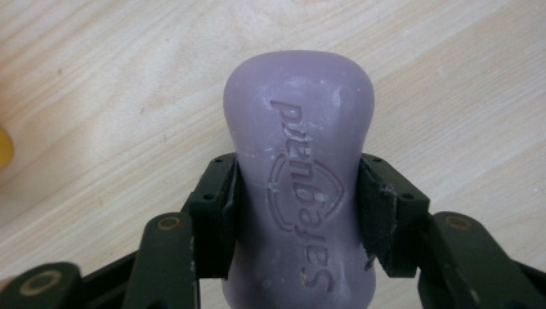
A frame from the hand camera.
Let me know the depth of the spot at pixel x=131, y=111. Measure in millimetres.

150 mm

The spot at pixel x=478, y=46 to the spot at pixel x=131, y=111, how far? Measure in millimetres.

195 mm

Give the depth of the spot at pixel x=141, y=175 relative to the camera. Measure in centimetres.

15.5 cm

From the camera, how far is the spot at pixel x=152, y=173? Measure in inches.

6.1 in

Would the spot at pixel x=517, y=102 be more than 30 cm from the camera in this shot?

nope

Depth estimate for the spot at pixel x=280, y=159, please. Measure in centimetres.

7.5 cm

